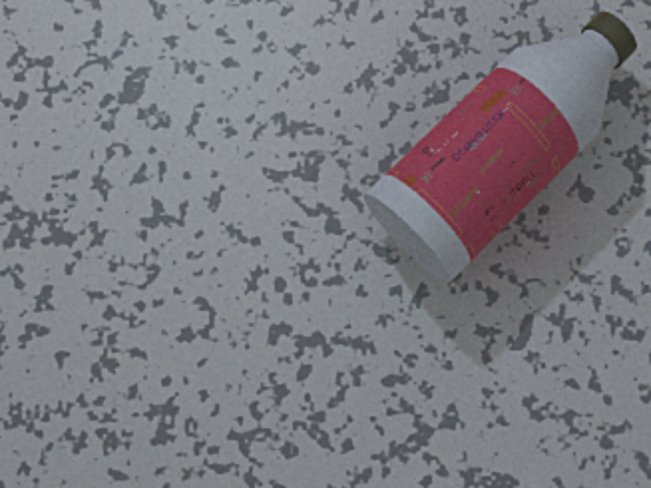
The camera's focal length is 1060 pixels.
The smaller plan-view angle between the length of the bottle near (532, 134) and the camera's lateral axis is 44°.
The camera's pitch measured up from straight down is 16°.
